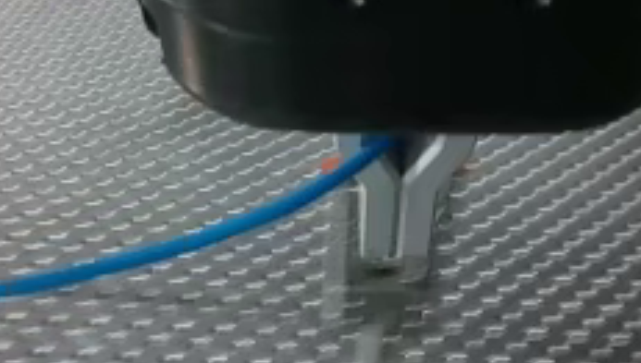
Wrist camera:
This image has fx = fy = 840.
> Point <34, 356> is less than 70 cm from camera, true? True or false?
true
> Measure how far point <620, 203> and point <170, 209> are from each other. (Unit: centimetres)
26.0 cm
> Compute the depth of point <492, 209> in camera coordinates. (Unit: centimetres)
48.2 cm
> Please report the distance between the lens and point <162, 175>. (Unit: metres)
0.496 m
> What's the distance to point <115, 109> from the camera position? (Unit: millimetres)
552 mm
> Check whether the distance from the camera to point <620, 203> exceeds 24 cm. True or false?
true
